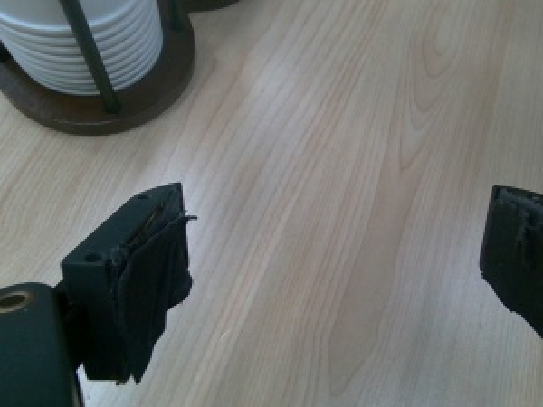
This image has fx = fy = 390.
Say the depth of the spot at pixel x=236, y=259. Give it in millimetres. Depth: 197 millimetres.
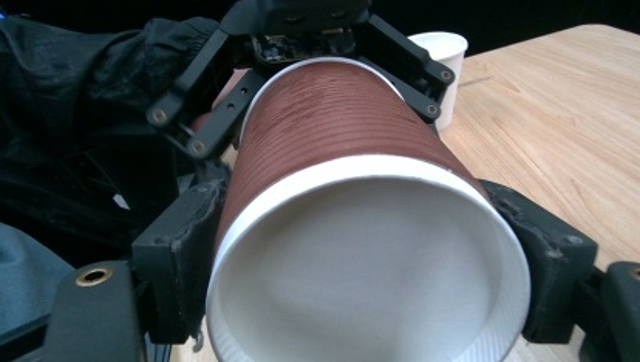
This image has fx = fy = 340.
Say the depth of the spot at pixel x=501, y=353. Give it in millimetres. Depth: 69 millimetres.
